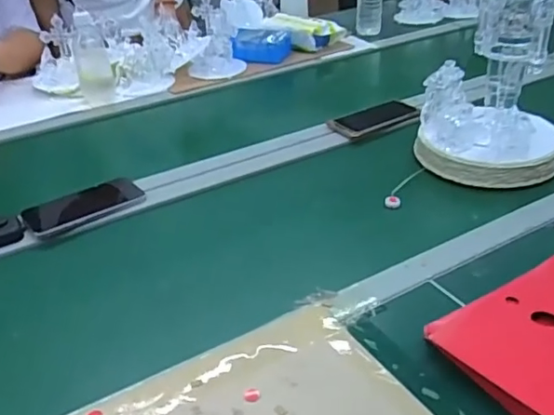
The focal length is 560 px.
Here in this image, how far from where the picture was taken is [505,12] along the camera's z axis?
2.623 feet

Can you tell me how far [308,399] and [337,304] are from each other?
0.419 feet

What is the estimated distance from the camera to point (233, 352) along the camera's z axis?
21.74 inches

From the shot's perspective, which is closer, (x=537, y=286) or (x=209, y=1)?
(x=537, y=286)

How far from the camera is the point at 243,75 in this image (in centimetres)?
126.6

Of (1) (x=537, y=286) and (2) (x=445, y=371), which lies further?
(1) (x=537, y=286)

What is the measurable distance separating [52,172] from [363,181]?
2.236 ft

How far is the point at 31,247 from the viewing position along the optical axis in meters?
0.732

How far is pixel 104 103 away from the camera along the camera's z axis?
3.808 ft

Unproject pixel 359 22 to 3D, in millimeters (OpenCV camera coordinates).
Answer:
(223, -497, 1511)

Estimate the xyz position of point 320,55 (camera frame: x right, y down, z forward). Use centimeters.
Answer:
(10.9, -38.0, 140.2)

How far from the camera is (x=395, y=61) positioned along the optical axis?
1.574 metres

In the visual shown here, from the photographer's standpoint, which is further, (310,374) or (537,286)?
(537,286)

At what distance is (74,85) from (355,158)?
2.092 feet

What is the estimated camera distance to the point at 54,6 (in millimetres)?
1521

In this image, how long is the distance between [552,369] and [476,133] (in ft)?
1.390

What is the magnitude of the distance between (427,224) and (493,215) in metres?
0.089

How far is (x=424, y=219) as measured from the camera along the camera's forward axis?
0.758 m

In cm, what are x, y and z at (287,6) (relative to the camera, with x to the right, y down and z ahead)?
(2.8, -54.8, 153.6)

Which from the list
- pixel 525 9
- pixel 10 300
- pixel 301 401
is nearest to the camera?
pixel 301 401

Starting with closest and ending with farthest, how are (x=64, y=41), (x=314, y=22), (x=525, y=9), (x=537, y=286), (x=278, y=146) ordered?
(x=537, y=286) → (x=525, y=9) → (x=278, y=146) → (x=64, y=41) → (x=314, y=22)

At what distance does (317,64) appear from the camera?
1382mm

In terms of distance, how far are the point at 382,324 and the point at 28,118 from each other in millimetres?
855
